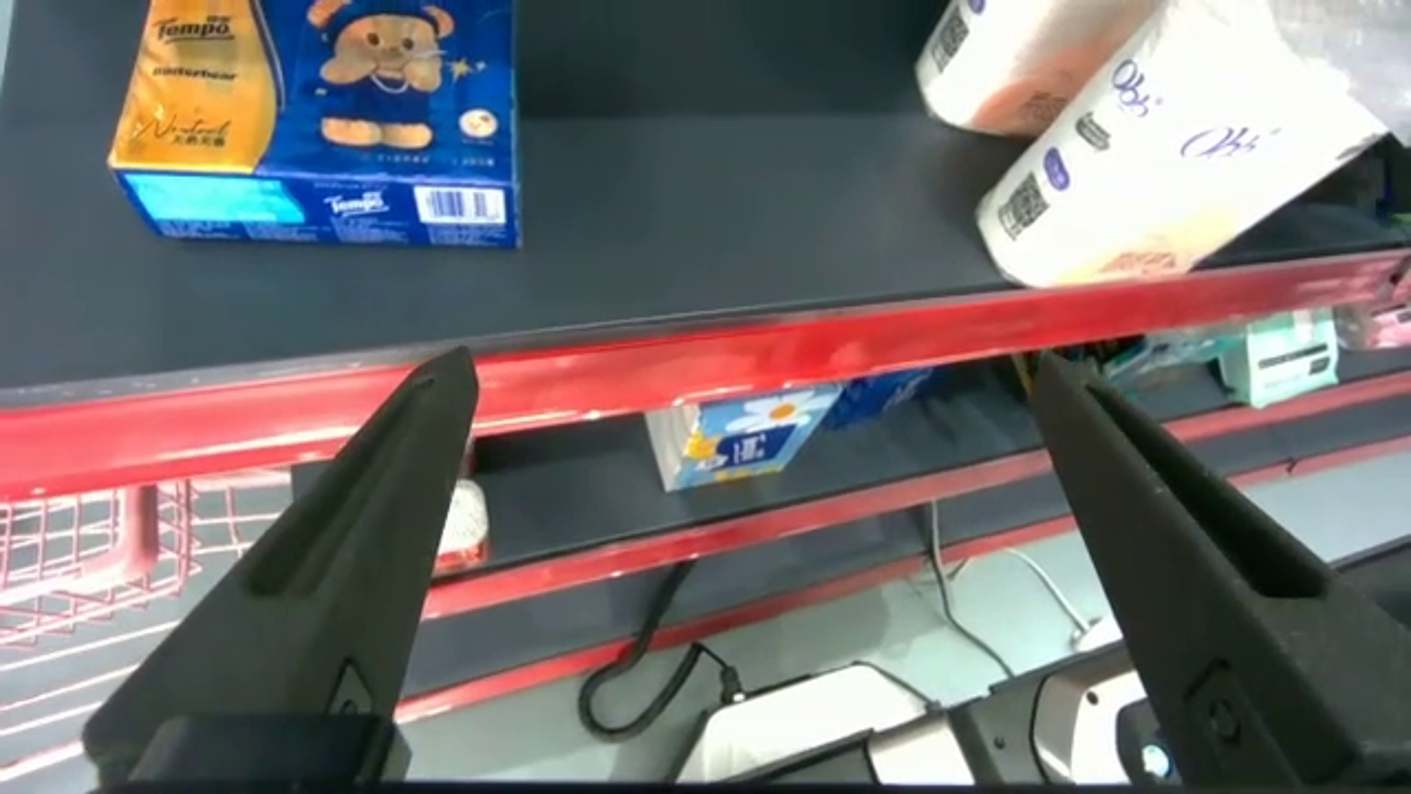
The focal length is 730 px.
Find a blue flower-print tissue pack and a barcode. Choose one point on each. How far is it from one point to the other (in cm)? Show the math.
Blue flower-print tissue pack: at (728, 440), depth ~ 67.6 cm
Barcode: at (448, 206), depth ~ 33.4 cm
Gap in the image plane ~ 18.6 cm
Depth gap = 67.6 - 33.4 = 34.2 cm
Total distance = sqrt(gap in the image plane**2 + depth gap**2) = sqrt(18.6**2 + 34.2**2) = 38.9 cm
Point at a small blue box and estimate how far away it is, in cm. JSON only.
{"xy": [316, 129], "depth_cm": 31.8}
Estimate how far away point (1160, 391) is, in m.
1.02
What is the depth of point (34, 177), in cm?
34.0
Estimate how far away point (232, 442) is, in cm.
31.8
